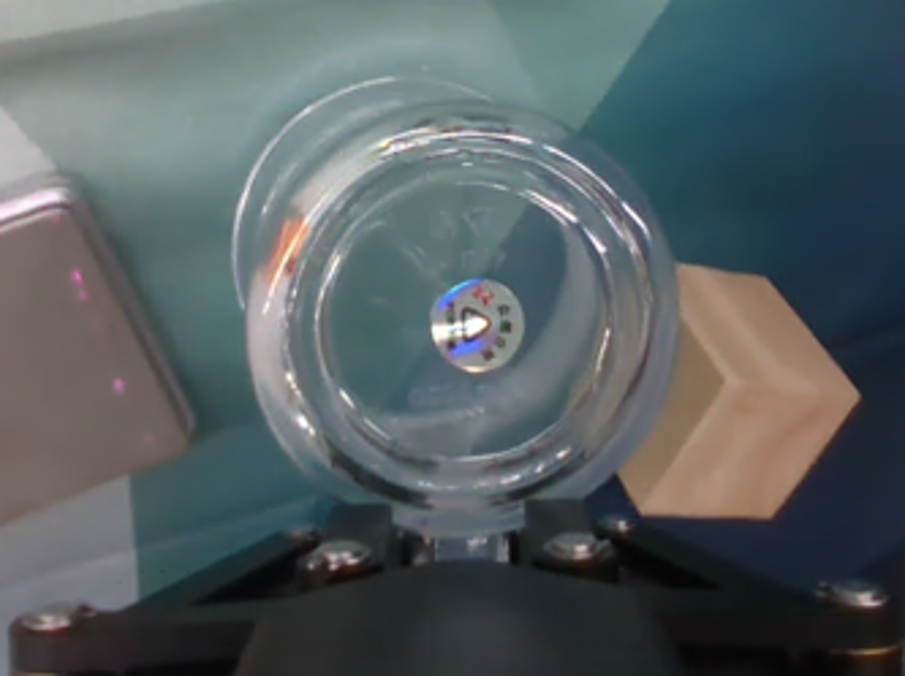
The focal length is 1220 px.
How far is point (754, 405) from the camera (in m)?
0.386
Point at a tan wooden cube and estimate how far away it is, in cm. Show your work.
Pixel: (759, 400)
Endpoints: (716, 516), (779, 294)
Size in the image = √((779 - 716)² + (516 - 294)²) = 231 px
Real size ≈ 8.0 cm
Depth = focal length · real size / size in the image = 1220 · 8.0 / 231 = 42.3 cm
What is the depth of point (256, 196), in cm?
34.8
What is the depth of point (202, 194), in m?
0.341
